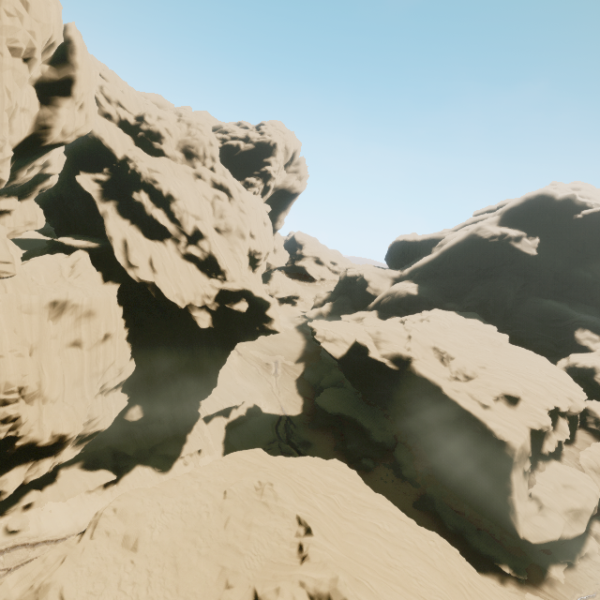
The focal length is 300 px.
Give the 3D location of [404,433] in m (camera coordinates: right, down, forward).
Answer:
(15.20, 19.43, 43.62)

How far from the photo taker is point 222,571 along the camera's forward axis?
15469mm

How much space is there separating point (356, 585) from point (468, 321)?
50359 mm

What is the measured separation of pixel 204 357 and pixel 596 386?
55.3 m

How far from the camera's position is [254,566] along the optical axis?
15.5 m

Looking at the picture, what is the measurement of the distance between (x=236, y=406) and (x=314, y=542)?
3492 cm

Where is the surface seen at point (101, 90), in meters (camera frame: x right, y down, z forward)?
(-28.17, -29.77, 42.62)

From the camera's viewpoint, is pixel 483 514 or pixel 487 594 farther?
pixel 483 514

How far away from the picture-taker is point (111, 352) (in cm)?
2908

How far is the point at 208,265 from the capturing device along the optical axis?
129ft

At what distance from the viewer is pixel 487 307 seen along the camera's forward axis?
60156 mm

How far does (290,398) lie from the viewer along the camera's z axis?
5809cm

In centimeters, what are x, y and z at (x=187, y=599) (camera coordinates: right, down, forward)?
(-543, 1452, 1455)

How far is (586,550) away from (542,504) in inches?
201

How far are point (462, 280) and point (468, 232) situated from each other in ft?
39.3

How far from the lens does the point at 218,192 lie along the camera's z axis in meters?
44.6

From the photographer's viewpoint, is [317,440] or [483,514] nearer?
[483,514]

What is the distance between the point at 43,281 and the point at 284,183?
55.4 m

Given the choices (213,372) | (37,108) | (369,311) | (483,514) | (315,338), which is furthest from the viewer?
(369,311)

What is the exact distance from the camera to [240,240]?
42844mm

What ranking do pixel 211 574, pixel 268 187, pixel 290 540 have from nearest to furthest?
pixel 211 574 → pixel 290 540 → pixel 268 187

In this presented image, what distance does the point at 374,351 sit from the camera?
4231cm

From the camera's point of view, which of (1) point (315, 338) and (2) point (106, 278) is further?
(1) point (315, 338)
